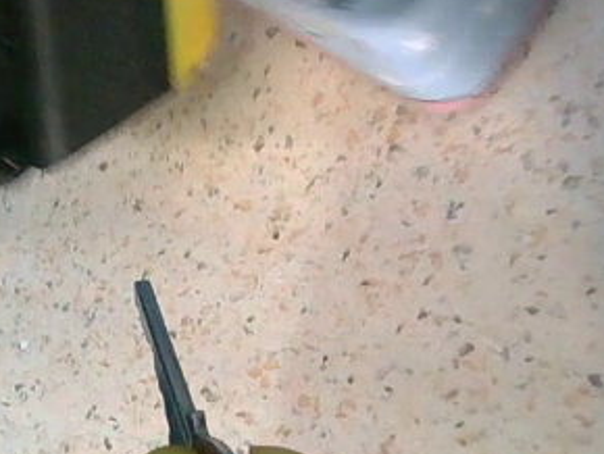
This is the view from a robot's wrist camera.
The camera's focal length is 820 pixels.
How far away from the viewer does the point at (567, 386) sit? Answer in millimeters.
163 mm.
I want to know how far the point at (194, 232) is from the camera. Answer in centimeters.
23 cm.
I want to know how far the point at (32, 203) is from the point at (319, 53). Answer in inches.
5 in.
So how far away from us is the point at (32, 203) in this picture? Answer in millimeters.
274 mm.
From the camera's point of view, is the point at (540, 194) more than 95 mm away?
Yes.
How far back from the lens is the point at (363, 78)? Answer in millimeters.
209 mm.
